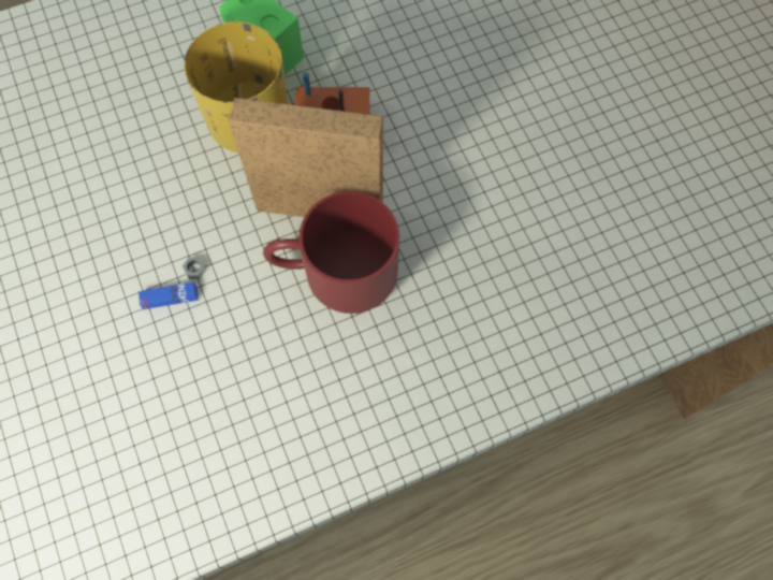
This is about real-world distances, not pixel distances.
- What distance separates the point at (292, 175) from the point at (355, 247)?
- 105 mm
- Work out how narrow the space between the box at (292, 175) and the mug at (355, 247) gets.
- 5 mm
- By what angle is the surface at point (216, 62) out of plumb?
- 2 degrees
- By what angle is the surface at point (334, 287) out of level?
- 90 degrees
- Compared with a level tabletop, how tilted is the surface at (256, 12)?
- 0 degrees
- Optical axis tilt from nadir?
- 21 degrees
